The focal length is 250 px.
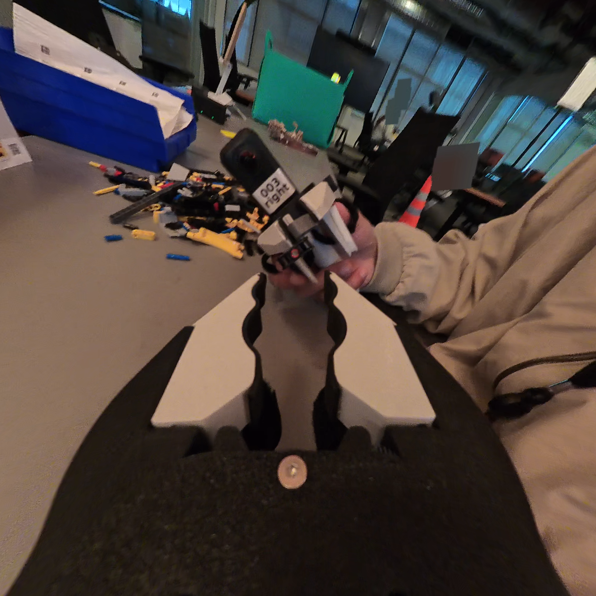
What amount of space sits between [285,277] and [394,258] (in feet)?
0.538

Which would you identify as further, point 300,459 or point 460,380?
point 460,380

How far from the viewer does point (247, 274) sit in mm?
320

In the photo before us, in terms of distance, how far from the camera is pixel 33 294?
0.206 m

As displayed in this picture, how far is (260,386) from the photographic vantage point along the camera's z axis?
0.261 feet

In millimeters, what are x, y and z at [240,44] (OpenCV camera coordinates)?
(-1146, -5017, 4950)

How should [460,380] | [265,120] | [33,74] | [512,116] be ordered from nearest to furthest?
[460,380]
[33,74]
[265,120]
[512,116]

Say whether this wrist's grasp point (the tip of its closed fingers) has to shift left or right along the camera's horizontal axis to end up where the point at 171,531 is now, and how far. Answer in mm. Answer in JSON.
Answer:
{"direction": "left", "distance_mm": 21}

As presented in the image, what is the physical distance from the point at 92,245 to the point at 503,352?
1.478 feet

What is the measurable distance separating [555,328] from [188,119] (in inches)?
26.58

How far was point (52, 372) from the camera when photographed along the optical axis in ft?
0.557

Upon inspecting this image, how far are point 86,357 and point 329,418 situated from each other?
193mm

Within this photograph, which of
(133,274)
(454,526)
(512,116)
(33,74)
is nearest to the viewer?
(454,526)

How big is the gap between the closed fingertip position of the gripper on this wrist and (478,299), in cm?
31.9

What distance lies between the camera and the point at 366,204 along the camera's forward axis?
109.7cm

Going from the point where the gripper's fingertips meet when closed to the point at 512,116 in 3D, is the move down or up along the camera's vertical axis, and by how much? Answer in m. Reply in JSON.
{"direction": "up", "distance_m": 3.551}

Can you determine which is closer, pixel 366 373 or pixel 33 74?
pixel 366 373

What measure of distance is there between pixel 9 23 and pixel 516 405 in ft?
16.293

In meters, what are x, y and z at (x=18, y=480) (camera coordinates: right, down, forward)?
(-0.145, 0.095, 0.130)

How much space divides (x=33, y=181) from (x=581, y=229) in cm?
62.0

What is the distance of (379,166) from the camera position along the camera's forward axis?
1.336 meters

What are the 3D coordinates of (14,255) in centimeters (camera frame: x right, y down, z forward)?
(-25.6, -3.8, 22.6)

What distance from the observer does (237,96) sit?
2532 mm

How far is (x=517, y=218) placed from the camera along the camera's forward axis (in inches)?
12.90

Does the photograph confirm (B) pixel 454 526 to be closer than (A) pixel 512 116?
Yes

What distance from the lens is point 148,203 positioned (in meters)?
0.334

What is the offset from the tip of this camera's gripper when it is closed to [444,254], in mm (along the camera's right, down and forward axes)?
(210, -48, 206)
